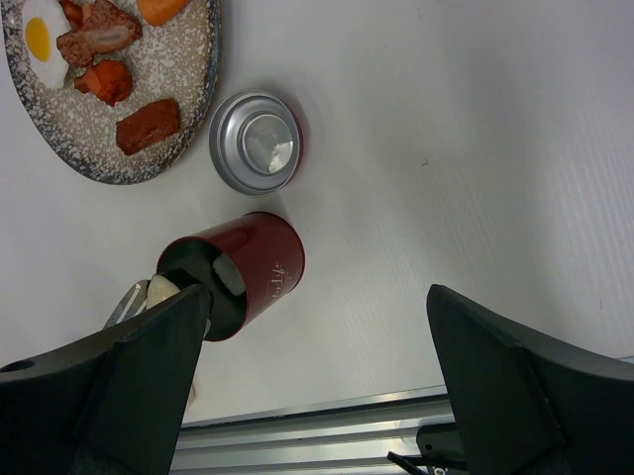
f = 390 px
1. The plate @ (172, 61) — depth? (in centimeters)
35.3 cm
2. tcp to the egg @ (45, 22) along the approach axis, how far
(in centimeters)
31.9 cm
3. can u tell if the plate @ (172, 61) is left or right of gripper
left
